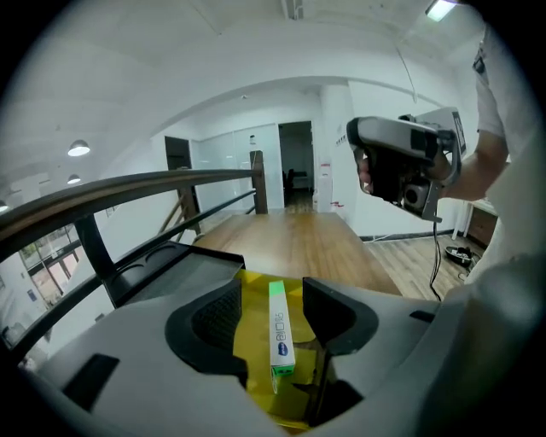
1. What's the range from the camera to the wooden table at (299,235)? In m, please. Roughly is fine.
about 0.5 m
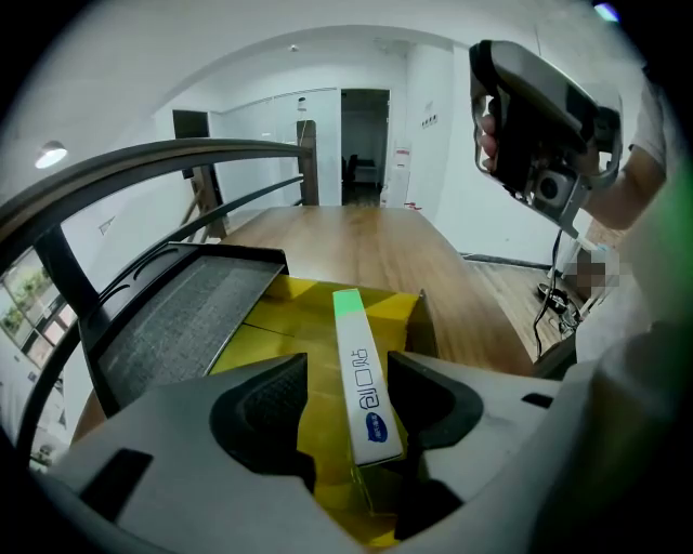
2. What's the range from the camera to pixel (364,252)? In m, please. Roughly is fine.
about 0.3 m
